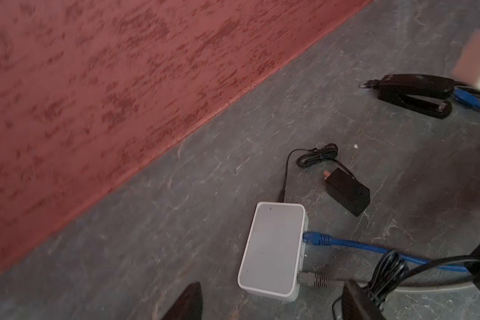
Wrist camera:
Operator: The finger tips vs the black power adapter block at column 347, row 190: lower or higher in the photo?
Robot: The finger tips are lower in the photo.
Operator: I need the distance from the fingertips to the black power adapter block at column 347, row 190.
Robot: The straight-line distance between the gripper tips and the black power adapter block at column 347, row 190 is 8.8 inches.
